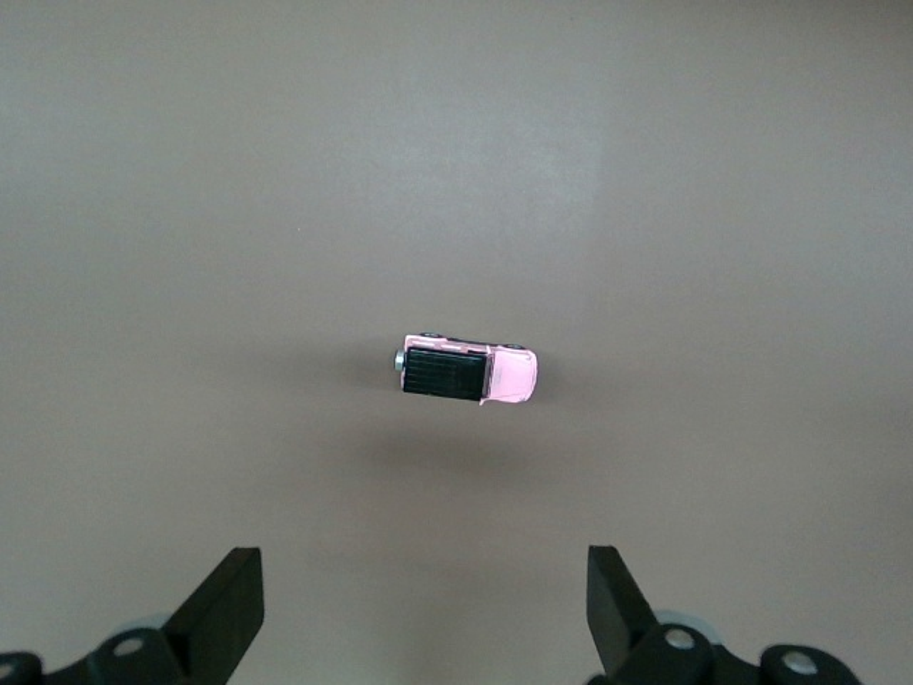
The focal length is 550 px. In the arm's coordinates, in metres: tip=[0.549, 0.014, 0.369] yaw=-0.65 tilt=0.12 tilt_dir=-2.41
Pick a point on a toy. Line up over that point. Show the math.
Toy: at (435, 364)
Going straight down, the gripper lands at: (457, 342)
Offset right in the image ≈ -0.019 m
Offset up in the image ≈ -0.016 m
Image right, in the arm's axes = (cos(yaw), sin(yaw)) = (cos(-0.65), sin(-0.65)) = (0.796, -0.605)
Image up, in the arm's axes = (-sin(yaw), cos(yaw)) = (0.605, 0.796)
Move = offset right · image right + offset up · image up = -0.019 · (0.796, -0.605) + (-0.016) · (0.605, 0.796) = (-0.025, -0.001) m
New position = tip + move = (0.549, 0.014) + (-0.025, -0.001) = (0.524, 0.013) m
Length of the move = √((-0.025)² + (-0.001)²) = 0.025 m
Already lined up (within 0.02 m)? 0.025 ≥ 0.02, so no
